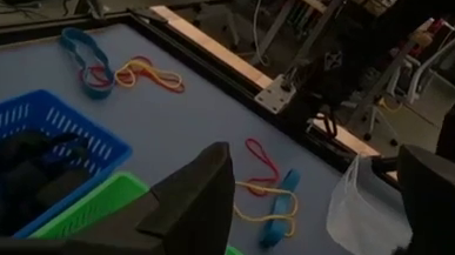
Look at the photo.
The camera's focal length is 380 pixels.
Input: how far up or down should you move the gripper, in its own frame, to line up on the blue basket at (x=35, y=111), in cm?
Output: 8.3 down
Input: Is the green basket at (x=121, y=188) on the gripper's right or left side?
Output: left
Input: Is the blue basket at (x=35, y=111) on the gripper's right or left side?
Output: left
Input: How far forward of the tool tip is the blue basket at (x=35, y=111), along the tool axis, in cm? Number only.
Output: 24.6
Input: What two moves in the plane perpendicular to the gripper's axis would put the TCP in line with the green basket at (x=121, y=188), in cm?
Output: 15.9 to the left and 14.0 down
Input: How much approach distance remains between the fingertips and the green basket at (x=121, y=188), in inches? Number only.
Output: 7.8
